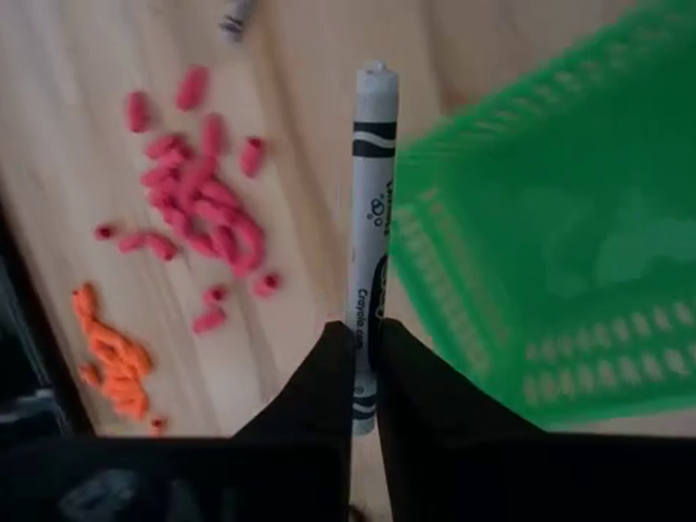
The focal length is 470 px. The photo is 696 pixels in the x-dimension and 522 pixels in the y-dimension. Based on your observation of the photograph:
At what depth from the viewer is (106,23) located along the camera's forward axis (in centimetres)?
27.3

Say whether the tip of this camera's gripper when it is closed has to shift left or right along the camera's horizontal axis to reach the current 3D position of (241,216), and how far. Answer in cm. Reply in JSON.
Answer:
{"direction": "left", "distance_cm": 6.5}

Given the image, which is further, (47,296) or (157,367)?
(47,296)

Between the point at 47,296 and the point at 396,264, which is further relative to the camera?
the point at 47,296

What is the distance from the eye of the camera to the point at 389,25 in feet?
0.679

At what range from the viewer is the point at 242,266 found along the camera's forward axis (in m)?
0.273

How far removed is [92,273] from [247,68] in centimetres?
21.6

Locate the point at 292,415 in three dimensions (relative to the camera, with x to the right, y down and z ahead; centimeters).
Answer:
(-0.8, 2.1, 6.3)

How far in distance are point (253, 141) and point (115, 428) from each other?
31.2cm

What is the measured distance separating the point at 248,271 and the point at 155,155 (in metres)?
0.091

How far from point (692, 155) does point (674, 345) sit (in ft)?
0.224

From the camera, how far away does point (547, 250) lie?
20.6cm

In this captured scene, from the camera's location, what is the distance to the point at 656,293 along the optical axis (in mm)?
193

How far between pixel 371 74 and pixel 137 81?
246 mm

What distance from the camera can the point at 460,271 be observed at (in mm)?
205

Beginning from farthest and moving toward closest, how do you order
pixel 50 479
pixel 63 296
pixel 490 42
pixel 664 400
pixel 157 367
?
pixel 63 296 > pixel 157 367 > pixel 490 42 > pixel 664 400 > pixel 50 479

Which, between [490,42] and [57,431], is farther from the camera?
[57,431]

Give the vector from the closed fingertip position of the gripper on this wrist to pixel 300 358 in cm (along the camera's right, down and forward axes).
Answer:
(-3.3, 4.0, 17.8)

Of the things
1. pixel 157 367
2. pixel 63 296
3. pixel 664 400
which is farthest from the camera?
pixel 63 296

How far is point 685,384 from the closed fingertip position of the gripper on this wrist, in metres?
0.115

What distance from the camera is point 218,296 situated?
0.297 m

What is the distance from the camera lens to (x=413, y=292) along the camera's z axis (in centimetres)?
17.8

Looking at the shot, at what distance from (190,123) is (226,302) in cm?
11.2

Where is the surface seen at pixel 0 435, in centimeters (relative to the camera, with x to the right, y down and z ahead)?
(-34.5, 17.4, 43.9)

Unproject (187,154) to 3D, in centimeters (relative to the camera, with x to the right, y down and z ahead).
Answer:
(-9.5, -6.3, 27.1)

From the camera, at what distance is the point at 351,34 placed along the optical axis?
21.5cm

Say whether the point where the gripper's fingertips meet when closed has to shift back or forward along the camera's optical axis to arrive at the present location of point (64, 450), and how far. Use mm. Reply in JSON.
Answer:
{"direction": "back", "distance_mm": 77}
